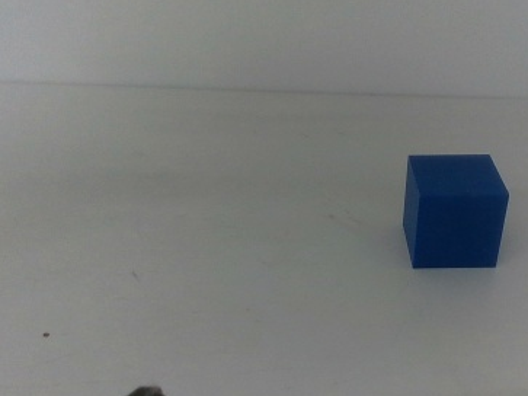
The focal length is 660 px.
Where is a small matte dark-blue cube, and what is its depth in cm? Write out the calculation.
Location: (456, 188)
Edge pixels: (455, 156), (455, 267)
Apparent size = 267 − 156 = 111 px
True size ≈ 6.8 cm
Distance from the camera = focal length × true size / apparent size = 660 × 6.8 / 111 = 40.4 cm
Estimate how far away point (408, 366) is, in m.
0.331
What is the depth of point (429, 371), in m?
0.327
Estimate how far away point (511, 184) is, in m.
0.486
